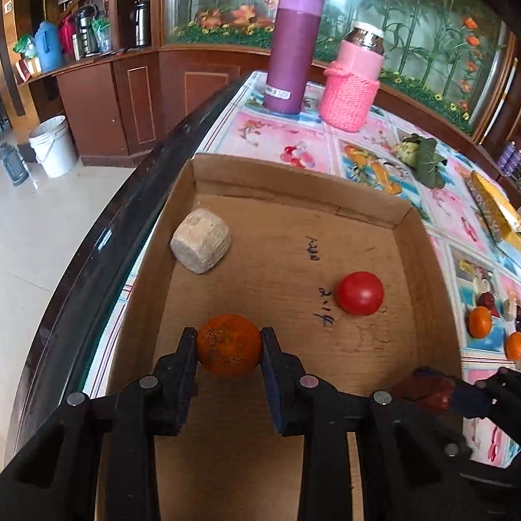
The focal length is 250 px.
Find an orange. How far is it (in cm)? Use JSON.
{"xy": [229, 342], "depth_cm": 10.5}
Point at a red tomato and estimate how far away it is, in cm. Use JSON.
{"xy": [360, 290], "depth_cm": 13.8}
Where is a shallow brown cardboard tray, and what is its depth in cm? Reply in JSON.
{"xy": [229, 467], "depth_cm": 10.4}
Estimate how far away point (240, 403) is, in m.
0.12
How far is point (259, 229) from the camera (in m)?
0.19
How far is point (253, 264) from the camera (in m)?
0.17
